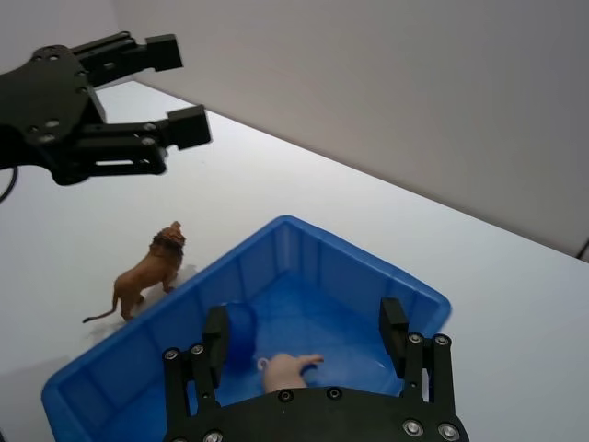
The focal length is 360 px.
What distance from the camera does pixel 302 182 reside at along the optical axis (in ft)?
1.767

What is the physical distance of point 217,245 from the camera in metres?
0.444

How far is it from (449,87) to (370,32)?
0.401 feet

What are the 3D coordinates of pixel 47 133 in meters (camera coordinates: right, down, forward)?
(-0.107, -0.038, 0.157)

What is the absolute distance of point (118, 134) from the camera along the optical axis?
16.6 centimetres

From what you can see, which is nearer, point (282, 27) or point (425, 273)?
point (425, 273)

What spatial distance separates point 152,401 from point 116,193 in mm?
334

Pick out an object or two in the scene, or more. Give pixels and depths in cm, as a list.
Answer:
- pink doll (286,369): 27.8 cm
- brown doll (148,273): 34.3 cm

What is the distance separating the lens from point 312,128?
0.593 meters

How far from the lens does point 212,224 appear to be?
0.474m

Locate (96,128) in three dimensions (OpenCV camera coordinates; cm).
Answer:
(-9.2, -4.3, 16.8)

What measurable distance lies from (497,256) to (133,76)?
2.850ft

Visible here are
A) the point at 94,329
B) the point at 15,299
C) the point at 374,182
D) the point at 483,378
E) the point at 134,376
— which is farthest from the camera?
the point at 374,182

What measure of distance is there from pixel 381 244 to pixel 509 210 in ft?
0.542

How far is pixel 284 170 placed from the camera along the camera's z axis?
22.20 inches

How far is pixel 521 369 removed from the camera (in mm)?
309

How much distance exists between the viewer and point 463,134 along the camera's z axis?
0.437 m
